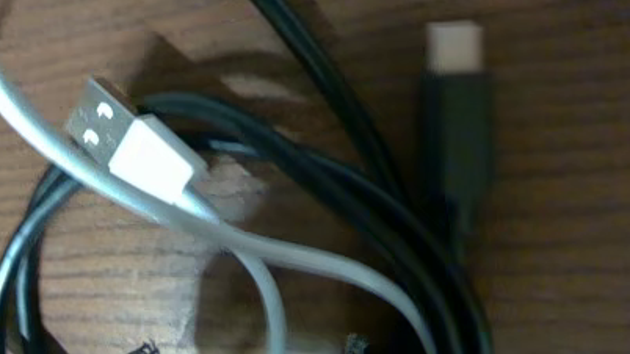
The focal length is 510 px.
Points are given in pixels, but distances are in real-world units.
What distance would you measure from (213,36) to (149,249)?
4.6cm

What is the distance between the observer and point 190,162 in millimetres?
88

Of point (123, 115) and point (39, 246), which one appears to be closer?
point (123, 115)

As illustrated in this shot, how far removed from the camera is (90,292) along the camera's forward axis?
0.109 metres

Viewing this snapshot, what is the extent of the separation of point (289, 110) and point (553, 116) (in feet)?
0.145

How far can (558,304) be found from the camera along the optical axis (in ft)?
0.302

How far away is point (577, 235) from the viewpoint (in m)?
0.091

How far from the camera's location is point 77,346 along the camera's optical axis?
0.112m

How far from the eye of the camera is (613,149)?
89mm

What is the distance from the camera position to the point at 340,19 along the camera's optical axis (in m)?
0.094

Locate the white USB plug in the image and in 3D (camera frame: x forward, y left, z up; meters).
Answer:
[127, 143], at (0.089, 0.034, 0.006)

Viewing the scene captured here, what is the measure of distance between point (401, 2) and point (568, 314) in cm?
6.0

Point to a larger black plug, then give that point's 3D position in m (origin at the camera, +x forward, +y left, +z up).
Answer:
(456, 88), at (0.086, -0.022, 0.014)

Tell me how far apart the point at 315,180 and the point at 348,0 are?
3.3 centimetres

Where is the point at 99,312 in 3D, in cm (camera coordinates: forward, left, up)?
(11.0, 4.9, -3.1)

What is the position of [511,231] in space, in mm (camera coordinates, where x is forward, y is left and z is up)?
(92, -33, -9)

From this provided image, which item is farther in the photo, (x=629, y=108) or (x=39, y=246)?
(x=39, y=246)

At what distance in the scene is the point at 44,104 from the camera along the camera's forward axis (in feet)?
0.350
